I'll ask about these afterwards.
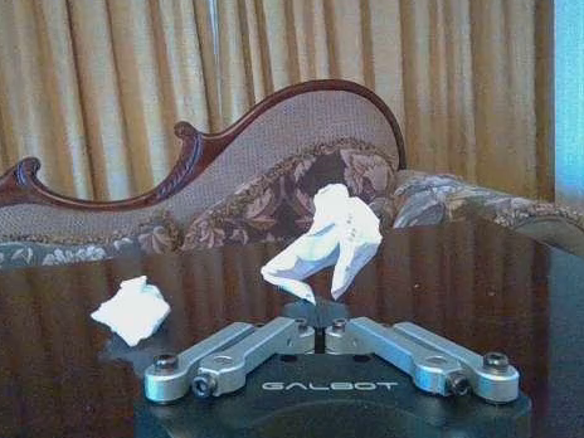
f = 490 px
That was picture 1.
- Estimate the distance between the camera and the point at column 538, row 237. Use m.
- 1.04 m
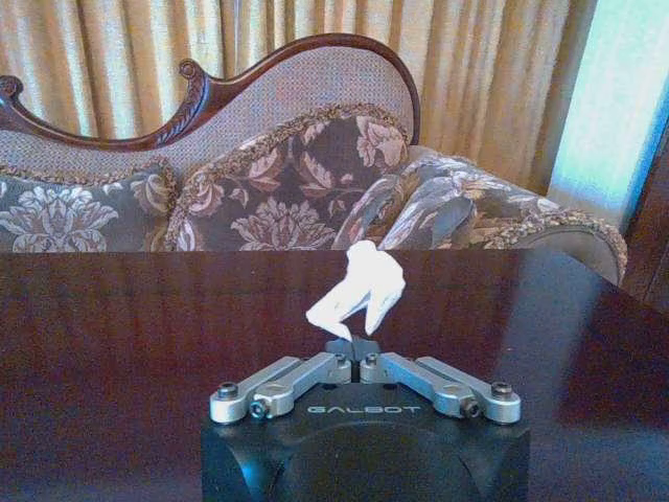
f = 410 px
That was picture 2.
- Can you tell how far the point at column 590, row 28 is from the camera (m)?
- 1.65 m
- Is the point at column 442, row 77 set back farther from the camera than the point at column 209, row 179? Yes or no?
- yes
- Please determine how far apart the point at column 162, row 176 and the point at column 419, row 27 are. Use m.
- 1.37 m
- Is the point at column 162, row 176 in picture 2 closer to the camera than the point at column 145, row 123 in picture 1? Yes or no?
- yes
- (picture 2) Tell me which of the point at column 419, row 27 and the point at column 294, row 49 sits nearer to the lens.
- the point at column 294, row 49
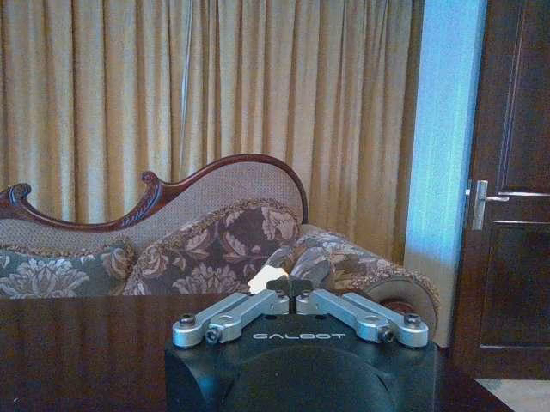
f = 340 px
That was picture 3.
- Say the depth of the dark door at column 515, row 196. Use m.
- 1.58 m
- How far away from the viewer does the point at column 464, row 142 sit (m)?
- 1.64 m
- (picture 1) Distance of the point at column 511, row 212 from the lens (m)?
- 1.06 m
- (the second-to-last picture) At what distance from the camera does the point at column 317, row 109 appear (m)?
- 1.22 m
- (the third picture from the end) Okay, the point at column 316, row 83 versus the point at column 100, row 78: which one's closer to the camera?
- the point at column 316, row 83
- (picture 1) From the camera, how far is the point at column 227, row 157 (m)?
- 1.79 m
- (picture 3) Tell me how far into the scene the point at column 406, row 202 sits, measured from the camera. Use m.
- 2.49 m
